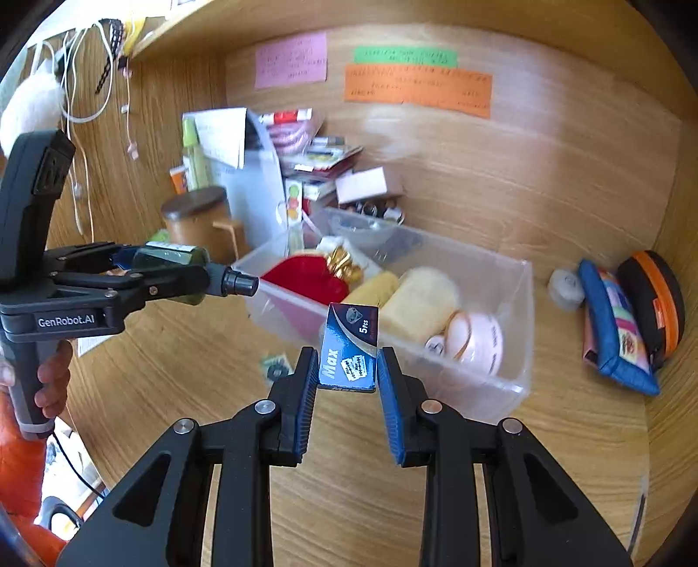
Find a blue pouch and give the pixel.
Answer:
(614, 332)

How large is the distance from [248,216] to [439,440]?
0.388m

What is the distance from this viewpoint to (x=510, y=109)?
0.234m

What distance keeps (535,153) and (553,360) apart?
257mm

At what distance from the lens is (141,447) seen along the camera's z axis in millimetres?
154

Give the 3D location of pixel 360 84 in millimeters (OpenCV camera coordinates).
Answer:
(22, -294, 303)

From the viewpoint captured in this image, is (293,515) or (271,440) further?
(293,515)

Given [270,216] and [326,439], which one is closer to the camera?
[326,439]

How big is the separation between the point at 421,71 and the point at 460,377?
0.356m

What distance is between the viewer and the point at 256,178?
1.073ft

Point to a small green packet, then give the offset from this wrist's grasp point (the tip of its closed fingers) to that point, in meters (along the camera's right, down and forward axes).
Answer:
(275,369), offset (-0.061, 0.032, 0.091)

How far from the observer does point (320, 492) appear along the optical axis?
5.90 inches

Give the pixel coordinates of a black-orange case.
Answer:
(654, 301)

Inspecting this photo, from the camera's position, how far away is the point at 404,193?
14.80 inches

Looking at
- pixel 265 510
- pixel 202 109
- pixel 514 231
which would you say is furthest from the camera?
pixel 202 109

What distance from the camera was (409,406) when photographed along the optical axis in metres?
0.078

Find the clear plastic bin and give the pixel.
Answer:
[501, 383]

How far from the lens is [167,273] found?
0.131 m

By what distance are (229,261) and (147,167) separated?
0.238 m

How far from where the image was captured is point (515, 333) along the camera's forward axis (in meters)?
0.196

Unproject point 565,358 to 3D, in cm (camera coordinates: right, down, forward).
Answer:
(25.2, 7.9, 22.4)
